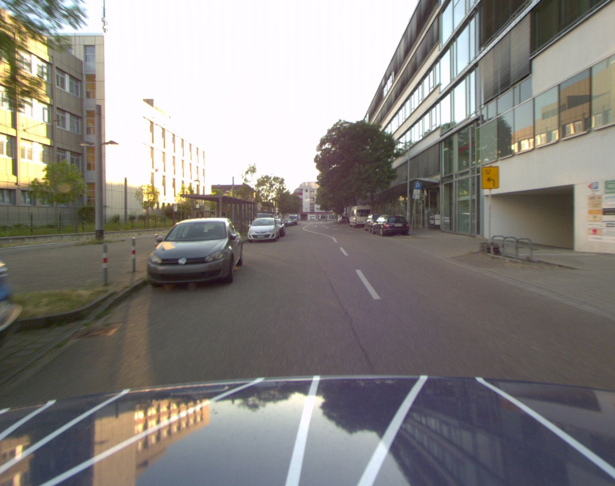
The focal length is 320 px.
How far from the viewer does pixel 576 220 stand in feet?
36.0

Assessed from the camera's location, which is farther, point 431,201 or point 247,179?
point 247,179

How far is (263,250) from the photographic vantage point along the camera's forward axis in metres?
15.0

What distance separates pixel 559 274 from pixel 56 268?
13065 millimetres

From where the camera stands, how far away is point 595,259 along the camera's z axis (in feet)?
30.5

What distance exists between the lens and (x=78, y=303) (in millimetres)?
5729

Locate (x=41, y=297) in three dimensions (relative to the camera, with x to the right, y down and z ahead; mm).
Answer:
(-4922, 984, 6140)

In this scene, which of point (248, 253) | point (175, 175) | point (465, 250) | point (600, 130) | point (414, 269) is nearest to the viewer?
point (414, 269)

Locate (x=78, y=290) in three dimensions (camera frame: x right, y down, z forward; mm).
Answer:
(-4780, 961, 6887)

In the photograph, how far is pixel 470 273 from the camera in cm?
819

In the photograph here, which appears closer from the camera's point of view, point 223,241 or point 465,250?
point 223,241

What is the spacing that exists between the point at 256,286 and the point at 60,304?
3.59 metres

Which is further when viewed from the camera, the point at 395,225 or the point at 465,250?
the point at 395,225

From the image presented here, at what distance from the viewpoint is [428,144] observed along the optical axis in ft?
83.4

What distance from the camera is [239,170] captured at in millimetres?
31031

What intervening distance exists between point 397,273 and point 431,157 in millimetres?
19319

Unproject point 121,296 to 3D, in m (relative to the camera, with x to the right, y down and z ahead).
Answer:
(-3.68, 1.04, 6.52)

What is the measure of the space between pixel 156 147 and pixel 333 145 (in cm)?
4147

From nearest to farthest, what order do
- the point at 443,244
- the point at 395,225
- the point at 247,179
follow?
1. the point at 443,244
2. the point at 395,225
3. the point at 247,179

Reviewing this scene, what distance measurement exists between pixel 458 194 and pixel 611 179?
35.0 ft

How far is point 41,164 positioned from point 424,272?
4240 centimetres

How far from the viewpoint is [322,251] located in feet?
45.4

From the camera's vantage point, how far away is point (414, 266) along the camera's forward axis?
943 cm
